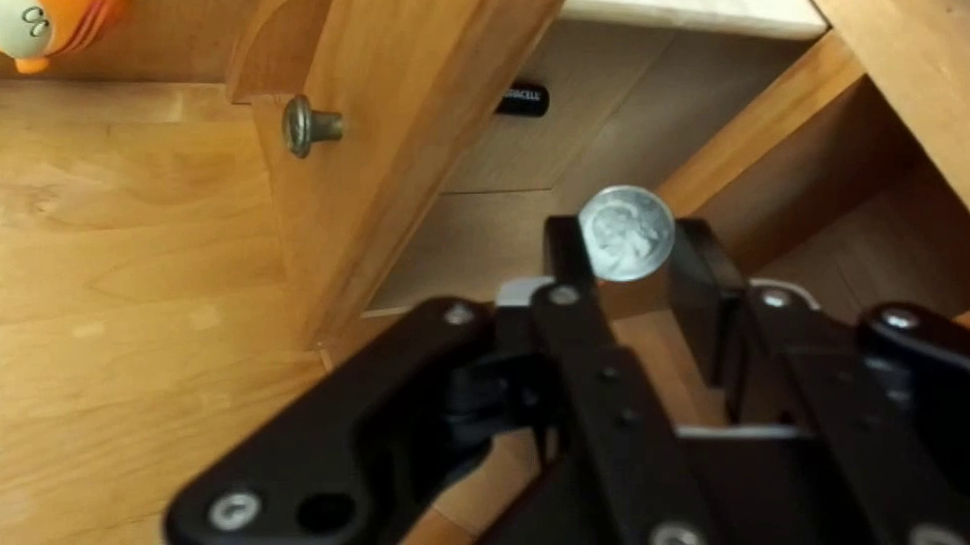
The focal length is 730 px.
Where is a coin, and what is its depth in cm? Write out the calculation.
Pixel: (626, 217)
Endpoints: (617, 186), (642, 278)
Size in pixels = √((642 - 617)² + (278 - 186)²) = 95 px
Physical size ≈ 2.2 cm
Depth = focal length · physical size / size in pixels = 730 · 2.2 / 95 = 16.9 cm
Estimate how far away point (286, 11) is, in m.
0.45
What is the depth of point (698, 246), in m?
0.15
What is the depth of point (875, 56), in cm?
21.7
